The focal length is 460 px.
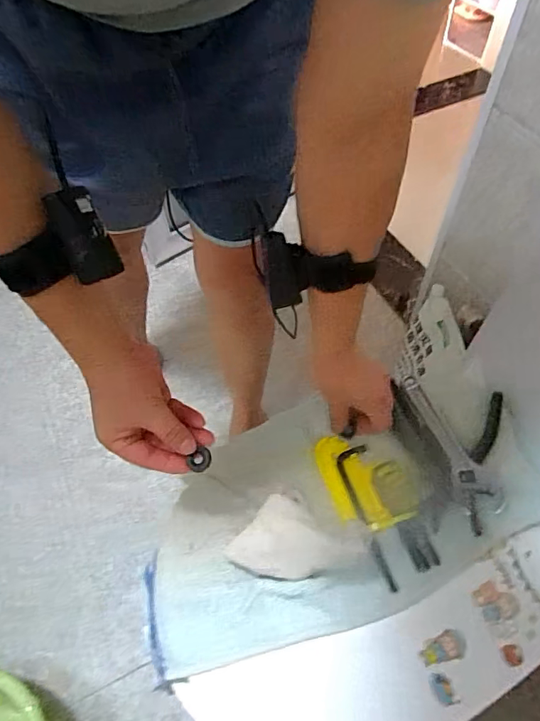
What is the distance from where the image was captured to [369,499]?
503mm

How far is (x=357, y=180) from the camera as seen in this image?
0.346m

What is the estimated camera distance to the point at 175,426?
419 mm

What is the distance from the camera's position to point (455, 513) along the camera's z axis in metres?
0.481

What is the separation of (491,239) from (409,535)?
0.527 metres

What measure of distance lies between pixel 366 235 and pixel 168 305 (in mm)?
859

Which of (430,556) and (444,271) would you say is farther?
(444,271)

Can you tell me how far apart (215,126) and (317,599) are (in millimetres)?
490

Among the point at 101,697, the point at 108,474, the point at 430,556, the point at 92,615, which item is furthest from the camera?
the point at 108,474

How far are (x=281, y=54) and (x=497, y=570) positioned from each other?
0.562m

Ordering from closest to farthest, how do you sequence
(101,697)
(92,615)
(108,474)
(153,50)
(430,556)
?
(153,50), (430,556), (101,697), (92,615), (108,474)

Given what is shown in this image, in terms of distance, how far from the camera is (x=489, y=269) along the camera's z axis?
783mm

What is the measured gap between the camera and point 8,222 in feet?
1.160

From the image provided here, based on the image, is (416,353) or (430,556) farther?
(416,353)

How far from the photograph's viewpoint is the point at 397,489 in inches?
19.92

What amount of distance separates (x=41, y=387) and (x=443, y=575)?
3.116ft

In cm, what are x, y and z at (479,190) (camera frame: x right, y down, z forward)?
(35.3, -28.6, 77.2)

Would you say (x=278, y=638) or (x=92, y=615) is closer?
(x=278, y=638)

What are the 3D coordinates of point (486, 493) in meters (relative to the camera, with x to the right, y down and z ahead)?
(0.227, 0.139, 0.481)

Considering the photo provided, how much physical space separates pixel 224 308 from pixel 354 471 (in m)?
0.322

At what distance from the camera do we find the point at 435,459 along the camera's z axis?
51.4 cm

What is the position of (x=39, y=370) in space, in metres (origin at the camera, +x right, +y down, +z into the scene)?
(-0.553, 0.025, 1.101)

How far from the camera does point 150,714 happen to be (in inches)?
29.04
